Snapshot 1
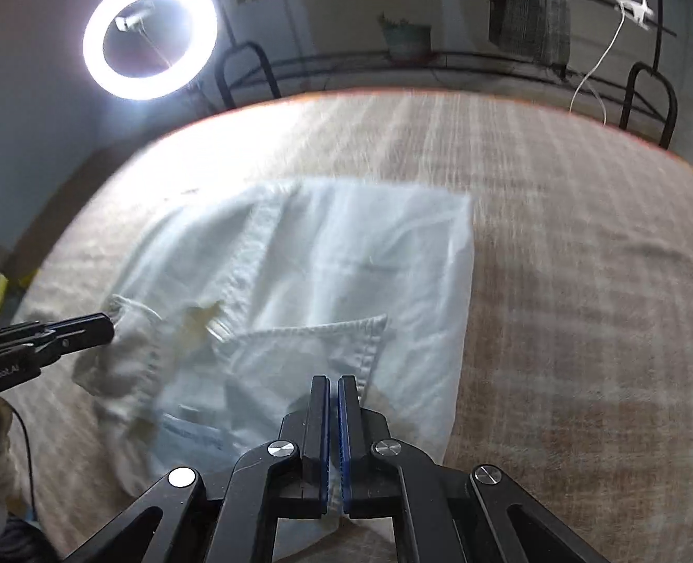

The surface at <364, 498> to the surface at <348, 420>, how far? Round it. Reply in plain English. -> 3 centimeters
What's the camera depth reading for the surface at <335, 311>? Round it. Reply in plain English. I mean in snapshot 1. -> 16 centimeters or so.
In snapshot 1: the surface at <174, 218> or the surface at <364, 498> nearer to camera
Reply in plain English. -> The surface at <364, 498> is nearer the lens.
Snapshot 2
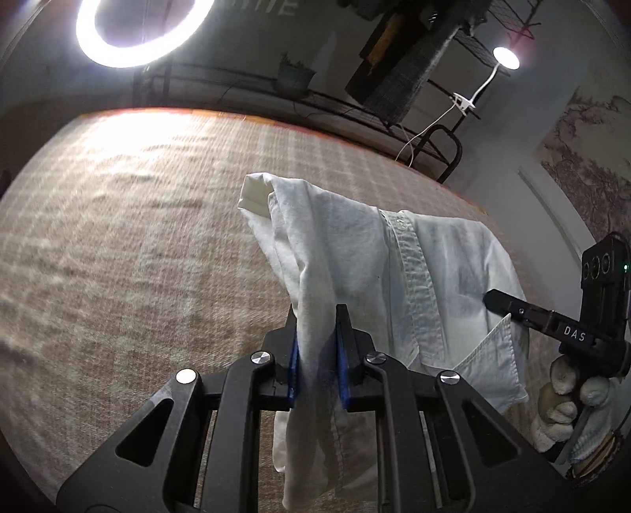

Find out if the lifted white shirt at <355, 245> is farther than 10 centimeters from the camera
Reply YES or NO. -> YES
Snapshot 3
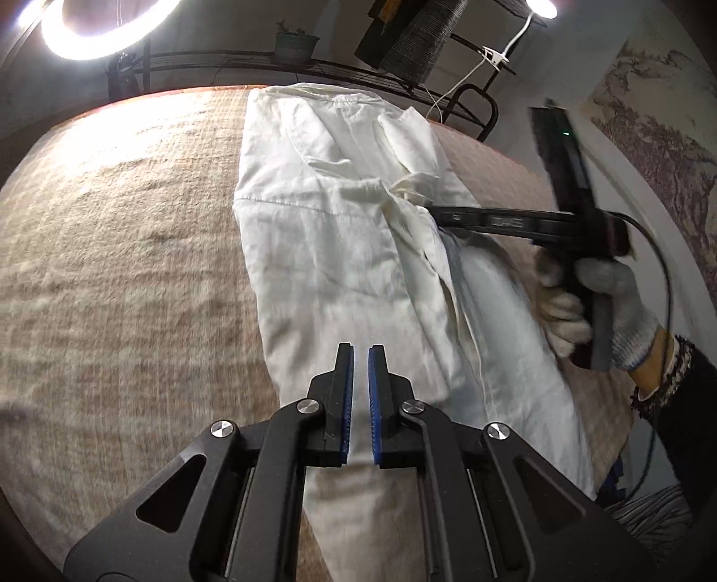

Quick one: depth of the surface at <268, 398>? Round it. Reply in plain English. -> It's about 12 centimeters away.
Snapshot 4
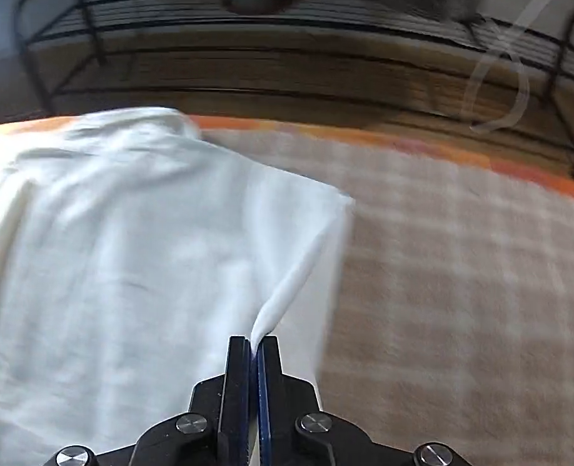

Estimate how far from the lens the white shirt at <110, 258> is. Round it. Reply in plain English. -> Close to 23 centimeters.
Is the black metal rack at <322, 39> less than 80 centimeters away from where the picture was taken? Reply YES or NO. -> NO
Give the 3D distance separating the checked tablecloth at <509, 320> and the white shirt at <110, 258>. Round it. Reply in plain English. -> About 26 centimeters.
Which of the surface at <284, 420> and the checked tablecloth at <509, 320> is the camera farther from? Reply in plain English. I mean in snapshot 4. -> It would be the checked tablecloth at <509, 320>.
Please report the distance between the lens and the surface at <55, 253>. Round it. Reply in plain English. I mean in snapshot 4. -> Estimated at 23 centimeters.
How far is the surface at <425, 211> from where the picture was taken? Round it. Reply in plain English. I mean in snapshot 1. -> The depth is 18 centimeters.
